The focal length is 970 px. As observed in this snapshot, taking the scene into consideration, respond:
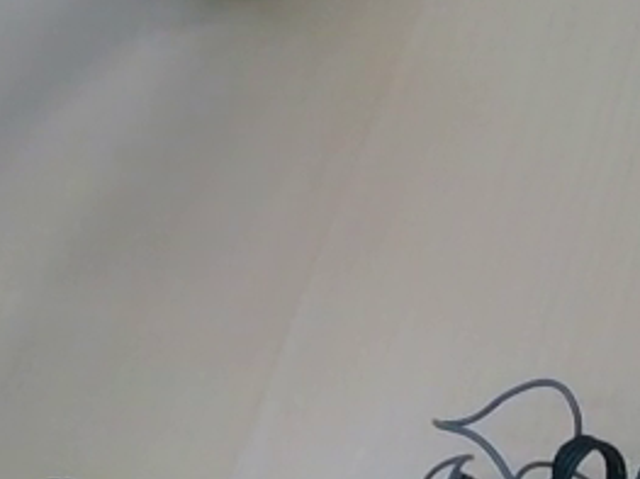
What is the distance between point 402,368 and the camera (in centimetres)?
34.5

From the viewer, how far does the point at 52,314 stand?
19.28 inches

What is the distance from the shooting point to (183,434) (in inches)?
15.35

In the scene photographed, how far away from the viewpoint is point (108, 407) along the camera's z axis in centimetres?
42.6

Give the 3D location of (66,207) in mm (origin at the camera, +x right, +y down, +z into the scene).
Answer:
(-136, -16, 536)

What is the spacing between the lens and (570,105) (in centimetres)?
36.9

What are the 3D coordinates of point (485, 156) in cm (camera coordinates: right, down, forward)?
(6.5, -3.2, 38.0)

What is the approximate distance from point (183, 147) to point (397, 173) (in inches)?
5.62

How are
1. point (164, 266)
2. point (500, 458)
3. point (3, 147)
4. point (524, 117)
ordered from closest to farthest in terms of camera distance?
1. point (500, 458)
2. point (524, 117)
3. point (164, 266)
4. point (3, 147)

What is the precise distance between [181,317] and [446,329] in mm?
139

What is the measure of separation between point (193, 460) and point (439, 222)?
0.443 ft

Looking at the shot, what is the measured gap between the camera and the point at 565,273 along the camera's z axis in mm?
327

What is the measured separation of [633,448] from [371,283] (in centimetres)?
13.2

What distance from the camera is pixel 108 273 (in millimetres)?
481

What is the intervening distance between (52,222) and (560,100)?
290mm

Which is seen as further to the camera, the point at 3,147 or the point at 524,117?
the point at 3,147

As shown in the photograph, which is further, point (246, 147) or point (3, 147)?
point (3, 147)

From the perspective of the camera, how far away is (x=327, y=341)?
37.3 cm

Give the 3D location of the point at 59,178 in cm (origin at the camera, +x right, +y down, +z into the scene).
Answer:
(-14.4, -3.2, 55.7)

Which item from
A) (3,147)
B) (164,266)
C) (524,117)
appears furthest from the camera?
(3,147)

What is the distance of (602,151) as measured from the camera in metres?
0.348

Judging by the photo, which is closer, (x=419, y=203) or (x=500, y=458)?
(x=500, y=458)

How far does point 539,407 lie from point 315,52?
24.1 centimetres
